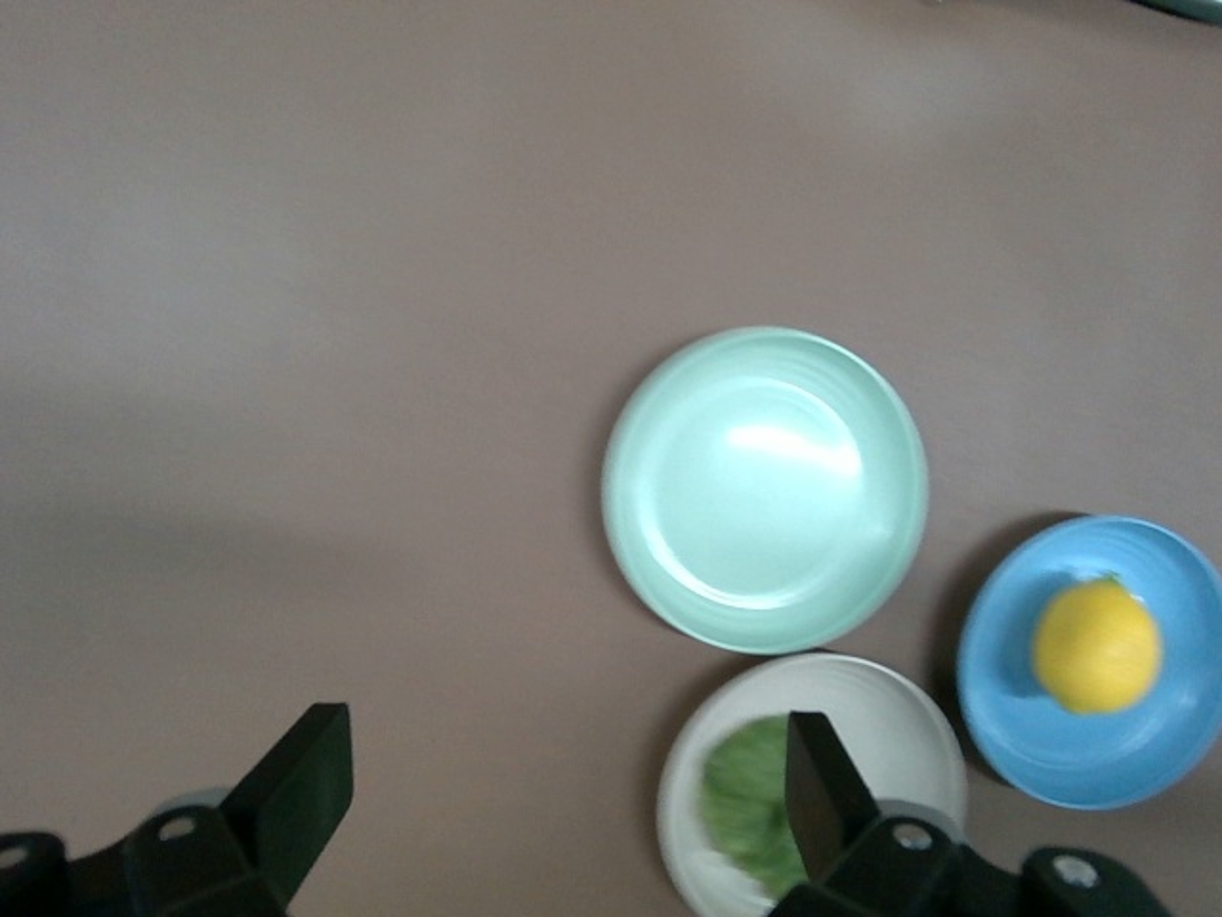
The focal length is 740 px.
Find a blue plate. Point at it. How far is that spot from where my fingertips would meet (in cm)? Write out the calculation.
Where the fingertips would meet: at (570, 746), depth ≈ 16.4 cm
Blue plate: at (1104, 759), depth ≈ 49.4 cm
Forward = object depth - fingertip depth = 49.4 - 16.4 = 33.0 cm
Right of the fingertips ≈ 33.9 cm
Down from the fingertips ≈ 13.5 cm
Straight-line distance = √(forward² + right² + down²) = √(33.0² + 33.9² + 13.5²) = 49.2 cm
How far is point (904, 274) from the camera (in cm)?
47.0
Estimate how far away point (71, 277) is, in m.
0.41
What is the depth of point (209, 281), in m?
0.42
